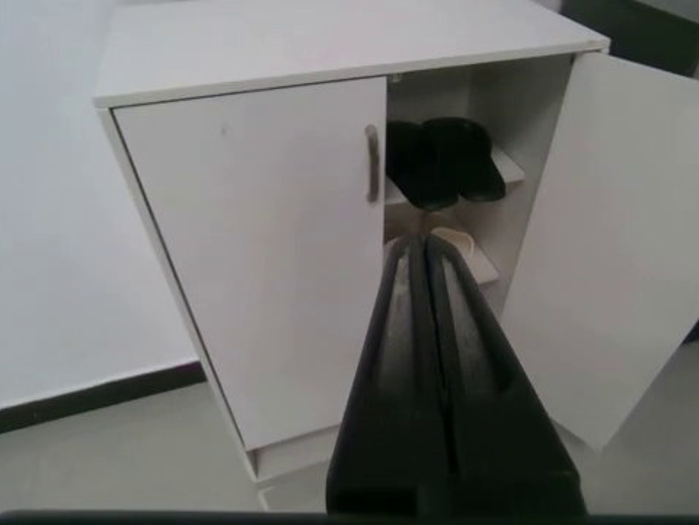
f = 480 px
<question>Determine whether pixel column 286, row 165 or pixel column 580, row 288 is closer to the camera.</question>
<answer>pixel column 286, row 165</answer>
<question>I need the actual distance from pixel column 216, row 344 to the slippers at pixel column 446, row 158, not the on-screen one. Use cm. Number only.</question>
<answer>40.6</answer>
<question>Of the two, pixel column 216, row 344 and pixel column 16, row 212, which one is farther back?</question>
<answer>pixel column 16, row 212</answer>
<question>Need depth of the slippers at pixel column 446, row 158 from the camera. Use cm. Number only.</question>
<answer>68.7</answer>
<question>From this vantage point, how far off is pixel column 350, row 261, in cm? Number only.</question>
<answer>60.0</answer>
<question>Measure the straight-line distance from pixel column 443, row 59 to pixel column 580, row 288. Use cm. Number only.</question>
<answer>39.6</answer>
